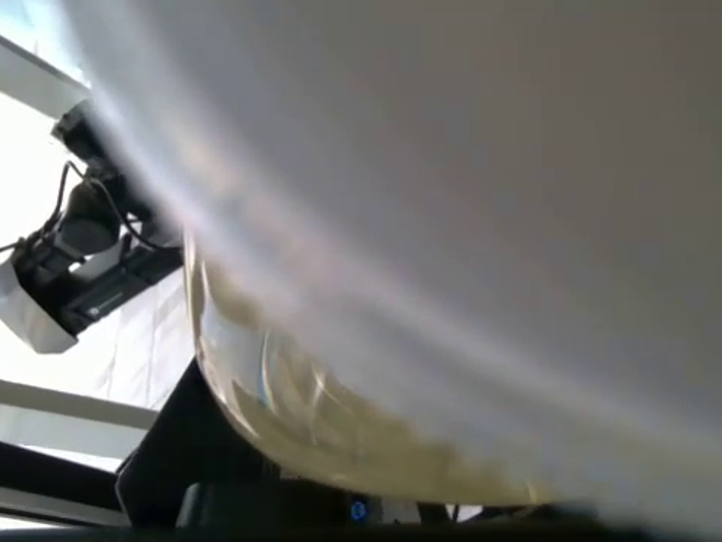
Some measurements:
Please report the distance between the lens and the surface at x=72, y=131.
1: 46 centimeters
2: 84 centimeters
1: 46 centimeters
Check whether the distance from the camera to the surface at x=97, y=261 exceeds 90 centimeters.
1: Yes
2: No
2: No
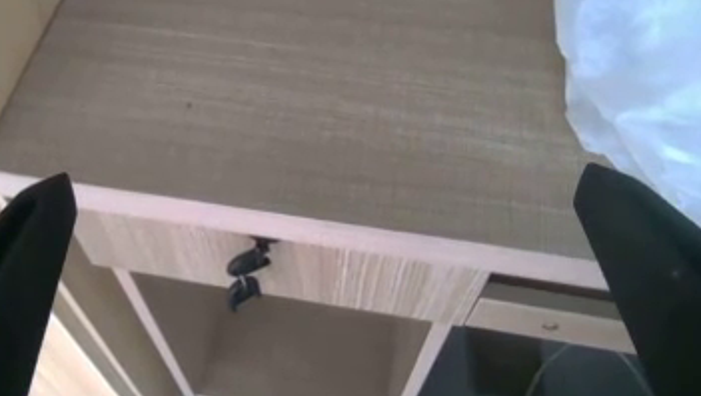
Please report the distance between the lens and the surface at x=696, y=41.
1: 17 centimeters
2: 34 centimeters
2: 34 centimeters
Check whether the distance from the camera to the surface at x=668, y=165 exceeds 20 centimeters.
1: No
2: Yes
2: Yes
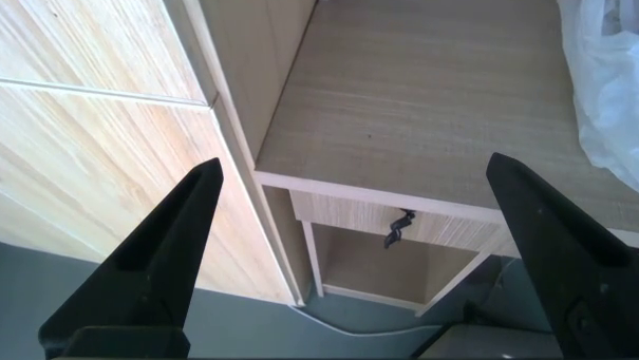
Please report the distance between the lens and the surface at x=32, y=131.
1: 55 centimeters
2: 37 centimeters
2: 37 centimeters
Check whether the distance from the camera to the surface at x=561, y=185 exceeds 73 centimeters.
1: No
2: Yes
1: No
